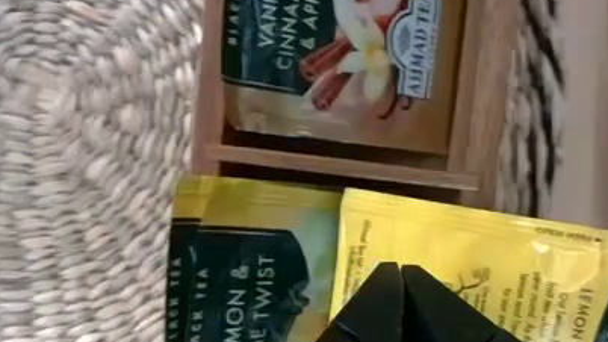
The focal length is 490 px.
How far away from the viewer does the point at <115, 79> sit? Measure in millimeters. Answer: Close to 189 mm.
the camera and the lemon sachet at <239, 292> more than 50 mm apart? Answer: Yes.
Depth order question: does the vanilla sachet at <336, 41> come after the yellow tea sachet at <527, 306> going away from the camera? Answer: Yes.
Is the point at <295, 80> or the point at <11, 324> the nearer one? Answer: It looks like the point at <295, 80> is nearer.
If you measured straight from the vanilla sachet at <336, 41> to the lemon sachet at <239, 292> with a ruler, what would you get? Measure in millimeters. Answer: About 71 mm, straight-line.
Farther one, the point at <558, 244> or the point at <127, 27>? Answer: That's the point at <127, 27>.
